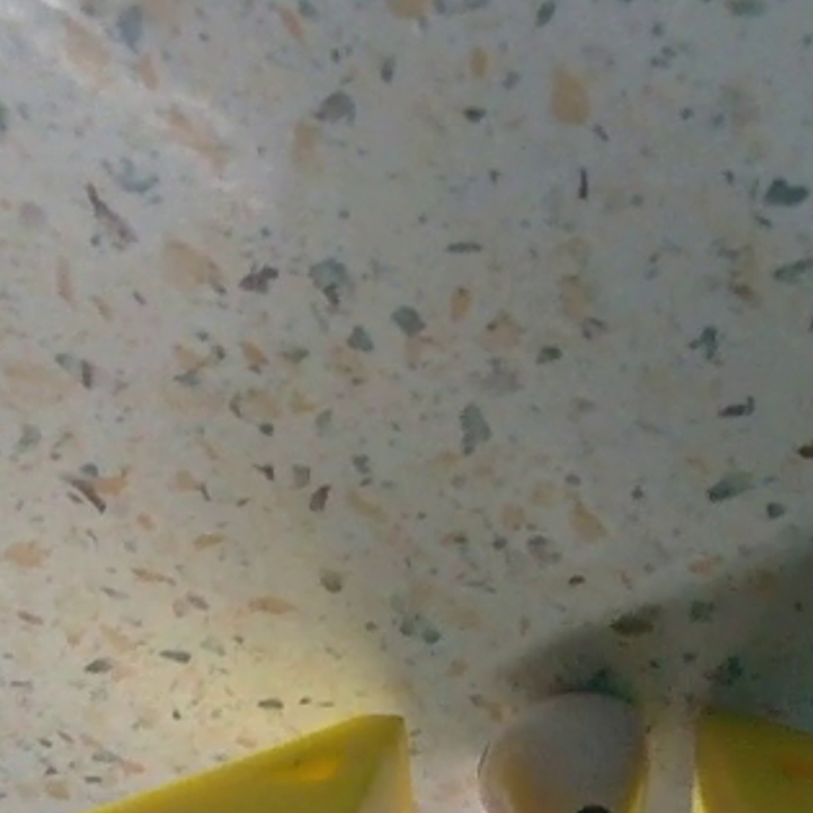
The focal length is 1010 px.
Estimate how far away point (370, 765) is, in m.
0.078
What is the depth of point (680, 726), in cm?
9.2
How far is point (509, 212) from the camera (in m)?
0.065
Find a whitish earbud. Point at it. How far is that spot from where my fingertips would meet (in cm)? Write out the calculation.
Where the fingertips would meet: at (550, 762), depth: about 9.3 cm
Whitish earbud: at (566, 788), depth: about 8.4 cm
Forward = object depth - fingertip depth = 8.4 - 9.3 = -0.9 cm
Right of the fingertips: about 0.1 cm
Down from the fingertips: about -0.1 cm
Distance = sqrt(forward^2 + right^2 + down^2) = sqrt((-0.9)^2 + 0.1^2 + (-0.1)^2) = 0.9 cm
